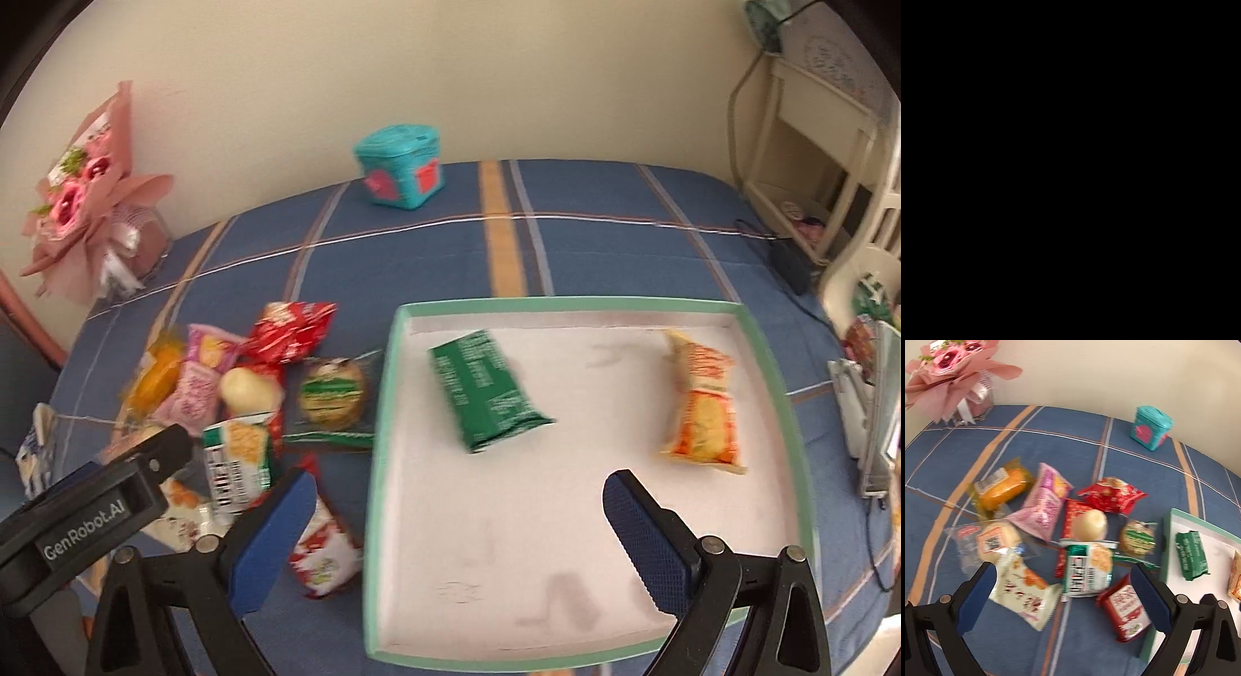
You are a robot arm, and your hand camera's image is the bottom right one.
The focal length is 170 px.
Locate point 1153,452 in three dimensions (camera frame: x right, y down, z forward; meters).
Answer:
(0.194, -0.133, 0.352)

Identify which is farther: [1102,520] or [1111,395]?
[1111,395]

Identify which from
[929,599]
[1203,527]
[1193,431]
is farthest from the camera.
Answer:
[1193,431]

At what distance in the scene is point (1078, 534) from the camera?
213 millimetres

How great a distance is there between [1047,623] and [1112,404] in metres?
0.54

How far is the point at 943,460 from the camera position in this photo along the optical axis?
0.29 metres

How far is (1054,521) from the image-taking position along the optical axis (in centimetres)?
22.3

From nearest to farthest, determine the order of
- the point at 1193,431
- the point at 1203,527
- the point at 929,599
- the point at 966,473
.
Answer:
the point at 929,599 < the point at 1203,527 < the point at 966,473 < the point at 1193,431

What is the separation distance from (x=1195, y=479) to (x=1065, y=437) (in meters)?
0.32

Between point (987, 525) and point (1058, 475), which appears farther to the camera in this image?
point (1058, 475)

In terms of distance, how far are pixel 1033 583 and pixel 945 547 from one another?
15.7cm

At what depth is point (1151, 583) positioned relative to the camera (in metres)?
0.08

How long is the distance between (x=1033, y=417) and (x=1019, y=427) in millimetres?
58

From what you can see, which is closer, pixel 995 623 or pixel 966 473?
pixel 995 623

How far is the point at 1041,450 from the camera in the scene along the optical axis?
1.036ft

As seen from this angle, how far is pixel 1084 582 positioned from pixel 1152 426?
336 mm

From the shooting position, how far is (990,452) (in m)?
0.31

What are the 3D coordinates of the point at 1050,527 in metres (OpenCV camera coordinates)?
(-0.029, 0.026, 0.219)

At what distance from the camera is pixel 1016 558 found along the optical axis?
0.18 m

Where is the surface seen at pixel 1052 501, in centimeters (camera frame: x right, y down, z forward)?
(-2.6, -0.8, 22.0)

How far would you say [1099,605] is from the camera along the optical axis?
169 millimetres

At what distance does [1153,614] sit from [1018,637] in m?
0.17

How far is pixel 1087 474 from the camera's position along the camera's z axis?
29.1 centimetres
